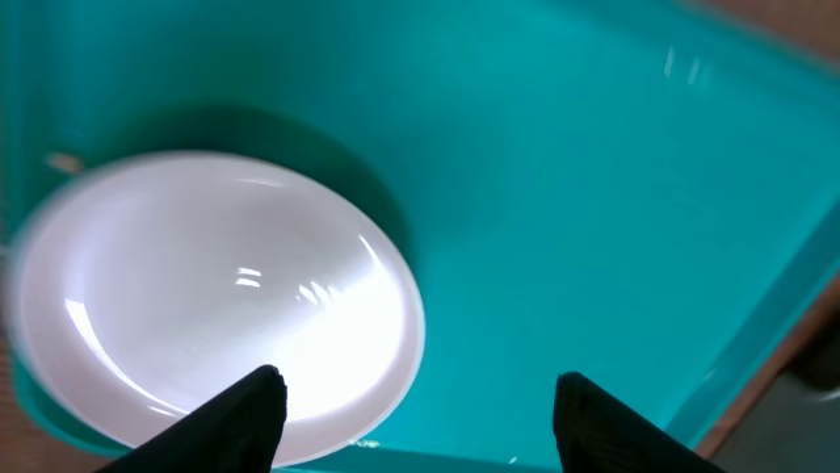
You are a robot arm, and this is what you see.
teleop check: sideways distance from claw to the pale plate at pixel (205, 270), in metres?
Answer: 0.109 m to the left
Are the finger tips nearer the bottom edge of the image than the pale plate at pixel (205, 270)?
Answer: yes
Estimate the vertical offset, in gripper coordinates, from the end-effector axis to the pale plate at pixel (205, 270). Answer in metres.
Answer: 0.036 m down
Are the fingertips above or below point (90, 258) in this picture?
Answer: below
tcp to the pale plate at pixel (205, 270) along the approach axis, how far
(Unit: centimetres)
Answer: 11.4 cm
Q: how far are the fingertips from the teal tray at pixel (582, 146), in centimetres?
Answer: 18.0 cm
